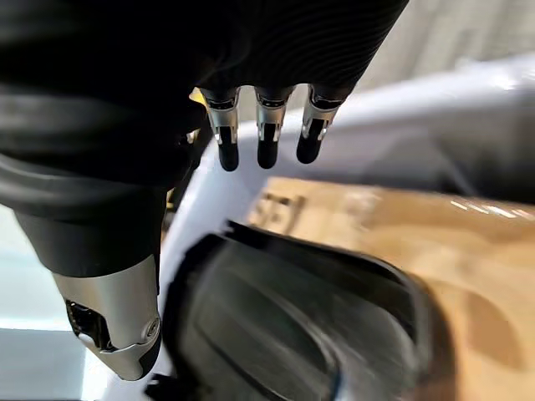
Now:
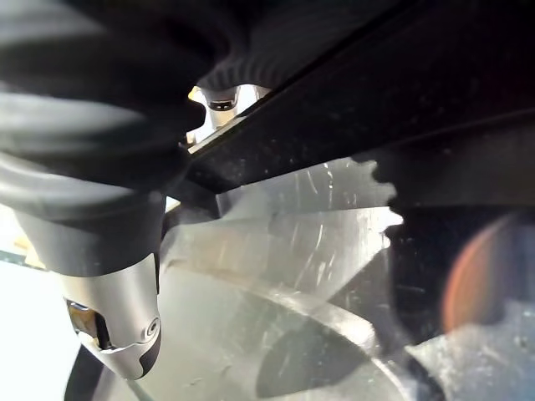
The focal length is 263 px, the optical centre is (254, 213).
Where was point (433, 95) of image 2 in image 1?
moved
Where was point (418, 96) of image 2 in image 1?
moved
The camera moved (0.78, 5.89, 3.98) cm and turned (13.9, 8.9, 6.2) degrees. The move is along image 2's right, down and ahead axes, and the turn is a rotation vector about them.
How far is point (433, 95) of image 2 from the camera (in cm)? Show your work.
Same point in image 1: it moved, so can't triangulate
Estimated depth ≈ 8.7 cm
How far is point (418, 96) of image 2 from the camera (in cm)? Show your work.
Same point in image 1: it moved, so can't triangulate
Estimated depth ≈ 8.8 cm
